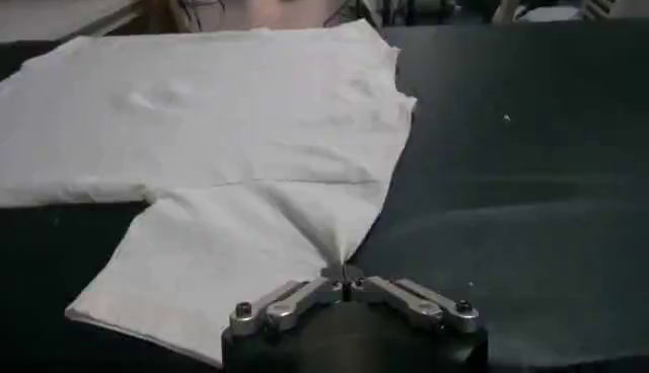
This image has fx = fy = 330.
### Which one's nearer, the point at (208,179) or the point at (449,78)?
The point at (208,179)

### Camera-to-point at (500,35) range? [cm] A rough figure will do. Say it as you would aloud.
Fifty-nine centimetres

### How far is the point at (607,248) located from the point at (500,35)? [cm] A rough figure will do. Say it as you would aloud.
Forty-eight centimetres

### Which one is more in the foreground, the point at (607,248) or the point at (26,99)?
The point at (607,248)

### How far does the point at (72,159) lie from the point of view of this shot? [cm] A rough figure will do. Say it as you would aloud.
Thirty-six centimetres

